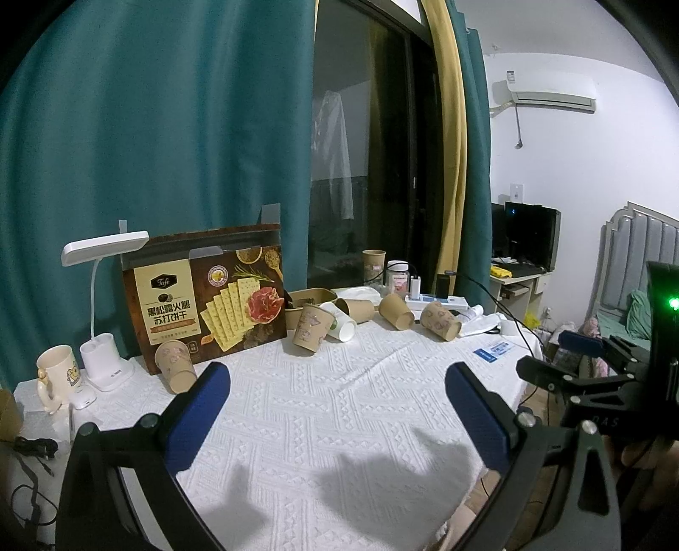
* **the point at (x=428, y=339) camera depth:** 0.579 meters
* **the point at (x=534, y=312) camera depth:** 1.561 meters
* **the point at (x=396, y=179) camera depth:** 1.256 meters
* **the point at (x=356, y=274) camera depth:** 1.551 meters
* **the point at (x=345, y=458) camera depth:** 0.286 meters
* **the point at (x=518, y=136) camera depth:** 1.517 meters
